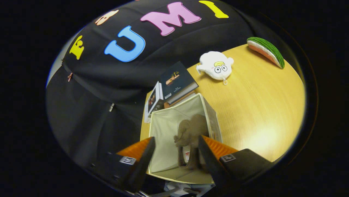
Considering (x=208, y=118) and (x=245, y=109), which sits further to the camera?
(x=245, y=109)

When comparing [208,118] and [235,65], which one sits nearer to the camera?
[208,118]

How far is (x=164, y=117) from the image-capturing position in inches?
13.92

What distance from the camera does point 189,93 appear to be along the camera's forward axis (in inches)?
15.12

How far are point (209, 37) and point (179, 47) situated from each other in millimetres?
267

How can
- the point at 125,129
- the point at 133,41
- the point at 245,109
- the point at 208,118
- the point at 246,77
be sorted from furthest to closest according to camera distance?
1. the point at 125,129
2. the point at 133,41
3. the point at 246,77
4. the point at 245,109
5. the point at 208,118

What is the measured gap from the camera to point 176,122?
0.385 meters

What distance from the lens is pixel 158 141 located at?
0.294 m

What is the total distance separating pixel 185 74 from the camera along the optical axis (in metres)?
0.403

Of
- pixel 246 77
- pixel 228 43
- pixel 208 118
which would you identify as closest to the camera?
pixel 208 118

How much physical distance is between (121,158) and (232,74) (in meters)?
0.534

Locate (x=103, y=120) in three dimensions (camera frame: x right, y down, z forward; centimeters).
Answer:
(-76.4, 21.5, 67.3)

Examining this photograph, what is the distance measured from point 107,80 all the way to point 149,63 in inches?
18.20

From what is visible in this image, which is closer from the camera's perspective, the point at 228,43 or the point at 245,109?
the point at 245,109

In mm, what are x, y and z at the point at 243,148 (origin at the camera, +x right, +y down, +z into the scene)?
(233, 185, 206)

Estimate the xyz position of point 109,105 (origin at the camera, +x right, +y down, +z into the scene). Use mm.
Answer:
(-769, 48, 804)

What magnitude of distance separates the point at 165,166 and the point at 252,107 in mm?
416

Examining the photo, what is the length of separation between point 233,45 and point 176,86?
2.394ft

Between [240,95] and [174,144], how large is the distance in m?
0.369

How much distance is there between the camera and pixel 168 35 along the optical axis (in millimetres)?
467

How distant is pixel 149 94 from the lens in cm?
85.6

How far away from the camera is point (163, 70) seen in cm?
71.9

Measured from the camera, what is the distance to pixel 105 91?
0.722 metres
